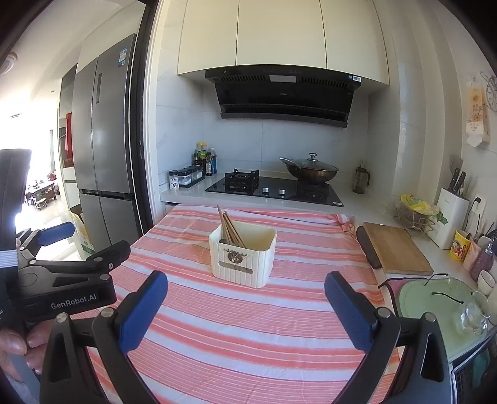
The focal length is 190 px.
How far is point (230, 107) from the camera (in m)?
1.172
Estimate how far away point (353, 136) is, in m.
1.141
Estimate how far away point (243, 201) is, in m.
0.916
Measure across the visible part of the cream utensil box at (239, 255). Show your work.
Physical span ≈ 17.6 cm
Edge pixels: (234, 282), (246, 223)
Span in pixels = √((246 − 234)² + (282 − 223)²) = 60 px
